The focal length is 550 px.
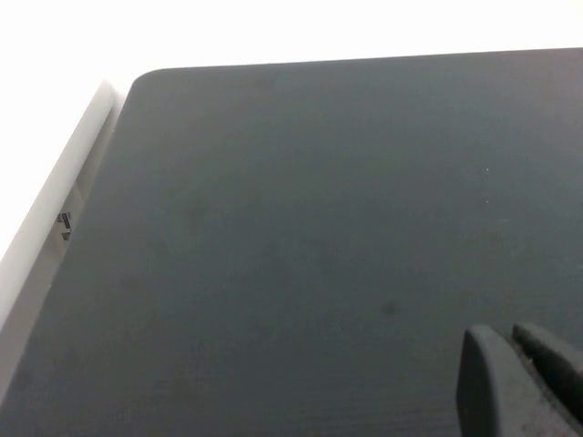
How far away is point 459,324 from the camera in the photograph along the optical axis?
281 mm

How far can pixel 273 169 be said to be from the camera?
39.7 cm

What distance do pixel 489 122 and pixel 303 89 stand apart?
6.29 inches

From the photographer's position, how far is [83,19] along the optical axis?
1.753 feet

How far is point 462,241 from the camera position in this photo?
0.33 meters

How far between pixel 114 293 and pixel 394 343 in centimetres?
15.7

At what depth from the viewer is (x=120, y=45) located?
0.55 meters

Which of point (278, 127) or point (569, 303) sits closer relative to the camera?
point (569, 303)

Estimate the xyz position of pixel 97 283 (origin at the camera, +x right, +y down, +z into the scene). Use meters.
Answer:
(-0.110, 0.033, 0.318)

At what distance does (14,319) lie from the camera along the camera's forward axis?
13.69 inches

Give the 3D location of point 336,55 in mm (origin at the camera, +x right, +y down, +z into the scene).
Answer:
(49, -171, 552)

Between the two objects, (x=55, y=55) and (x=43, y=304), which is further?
(x=55, y=55)

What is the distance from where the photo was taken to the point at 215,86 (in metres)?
0.51

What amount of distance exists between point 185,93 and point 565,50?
0.36 m

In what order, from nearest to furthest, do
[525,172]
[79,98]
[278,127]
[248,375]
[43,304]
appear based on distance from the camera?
1. [248,375]
2. [43,304]
3. [525,172]
4. [278,127]
5. [79,98]

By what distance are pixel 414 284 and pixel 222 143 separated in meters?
0.20

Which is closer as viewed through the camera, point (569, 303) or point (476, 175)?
point (569, 303)

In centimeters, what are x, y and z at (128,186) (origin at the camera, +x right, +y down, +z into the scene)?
(-11.3, -2.8, 39.1)

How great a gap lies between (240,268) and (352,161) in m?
0.13

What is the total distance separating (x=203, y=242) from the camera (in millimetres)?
340

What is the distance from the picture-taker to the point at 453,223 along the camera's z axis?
34.1 cm

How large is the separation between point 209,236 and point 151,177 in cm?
8.3

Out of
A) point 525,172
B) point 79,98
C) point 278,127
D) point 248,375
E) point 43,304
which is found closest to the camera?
point 248,375
